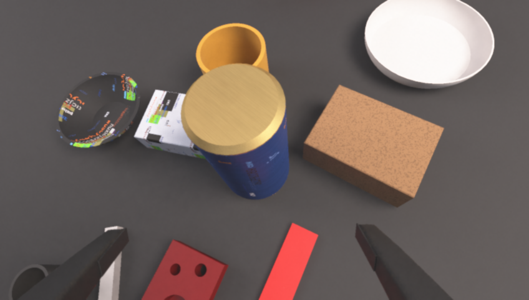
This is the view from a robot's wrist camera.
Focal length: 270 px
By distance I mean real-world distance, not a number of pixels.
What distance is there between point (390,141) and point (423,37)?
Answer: about 0.167 meters
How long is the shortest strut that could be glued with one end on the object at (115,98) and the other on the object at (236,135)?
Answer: about 0.101 meters
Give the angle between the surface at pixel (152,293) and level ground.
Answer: about 0°
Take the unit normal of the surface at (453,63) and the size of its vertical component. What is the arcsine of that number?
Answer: about 90°
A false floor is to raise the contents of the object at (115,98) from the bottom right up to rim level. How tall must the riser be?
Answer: about 0.023 meters
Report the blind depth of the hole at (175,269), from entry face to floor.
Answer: about 0.015 meters
